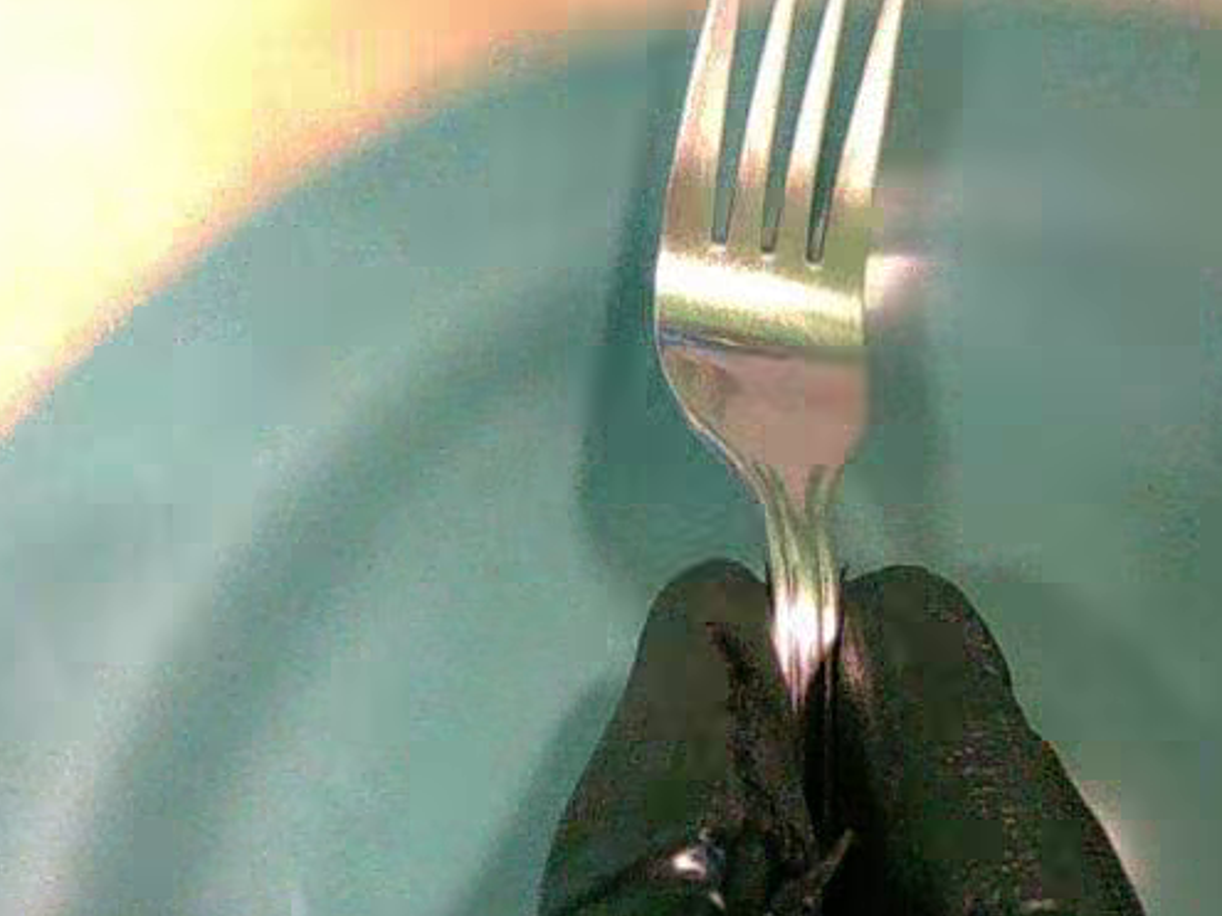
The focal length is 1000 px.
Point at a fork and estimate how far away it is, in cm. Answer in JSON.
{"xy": [756, 290], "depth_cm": 11.6}
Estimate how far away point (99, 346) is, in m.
0.103
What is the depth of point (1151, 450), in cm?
11.3
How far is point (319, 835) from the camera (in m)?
0.102
